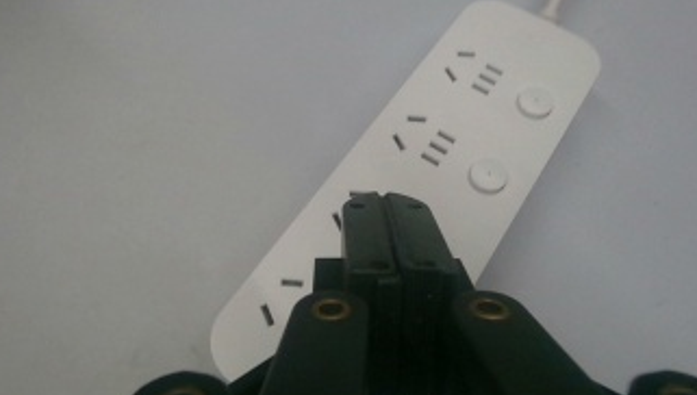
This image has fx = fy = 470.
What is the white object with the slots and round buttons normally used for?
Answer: It is used to plug several electrical devices into one power source.
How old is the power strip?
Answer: I can't tell how old the power strip is from a photo.
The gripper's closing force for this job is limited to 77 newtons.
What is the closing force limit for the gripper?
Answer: 77 newtons
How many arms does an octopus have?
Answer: Eight arms
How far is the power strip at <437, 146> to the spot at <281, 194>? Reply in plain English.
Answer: From the power strip at <437, 146> to the spot at <281, 194> it is 7.2cm.
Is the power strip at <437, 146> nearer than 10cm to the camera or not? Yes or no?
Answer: no
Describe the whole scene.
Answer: A white power strip lies at an angle on a plain, pale surface. A dark gripper with its jaws together reaches in from the bottom and hides part of the strip. Nothing else is on the surface.
